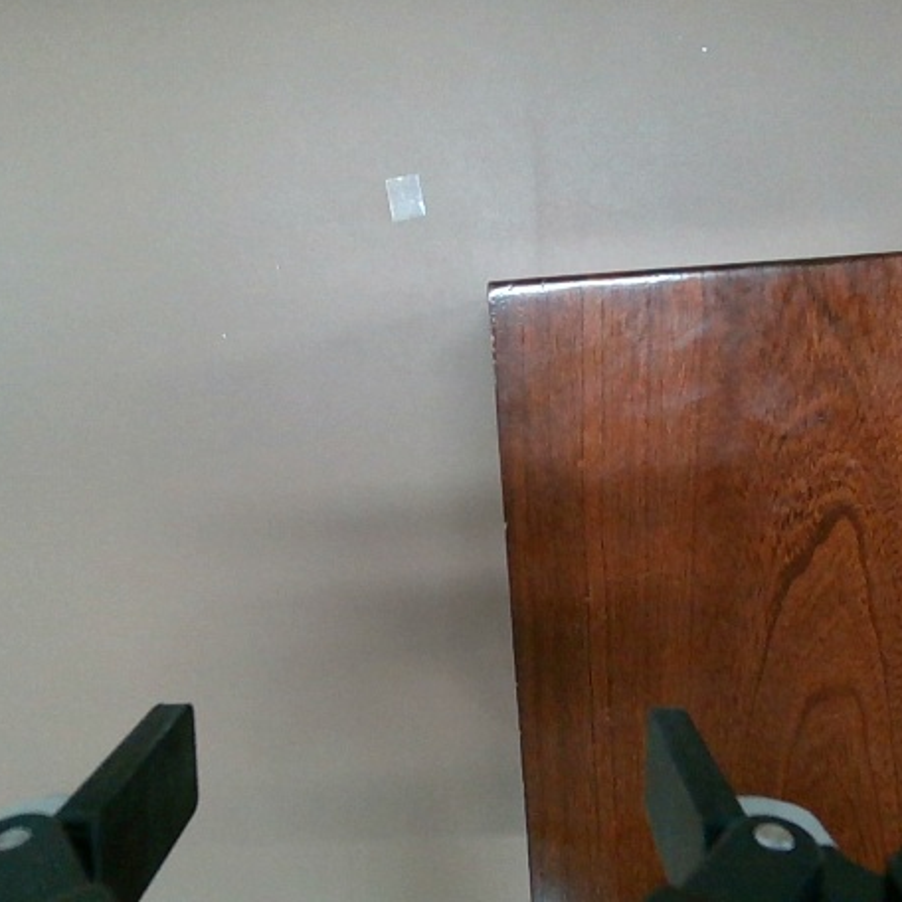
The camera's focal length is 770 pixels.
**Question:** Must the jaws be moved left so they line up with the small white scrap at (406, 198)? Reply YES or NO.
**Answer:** YES

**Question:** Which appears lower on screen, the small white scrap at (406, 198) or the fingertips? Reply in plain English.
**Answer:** The fingertips are lower in the photo.

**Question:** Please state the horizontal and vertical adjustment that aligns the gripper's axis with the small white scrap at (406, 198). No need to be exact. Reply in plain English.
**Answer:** The in-plane displacement from the gripper axis to the small white scrap at (406, 198) amounts to 4 centimeters left and 20 centimeters up.

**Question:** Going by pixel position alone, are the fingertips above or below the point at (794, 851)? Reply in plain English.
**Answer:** The fingertips appear above the point at (794, 851) in the image.

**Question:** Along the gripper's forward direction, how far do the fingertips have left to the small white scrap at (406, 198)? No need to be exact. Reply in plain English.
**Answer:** In the gripper's forward direction, the gap from the tips to the small white scrap at (406, 198) measures 40 centimeters.

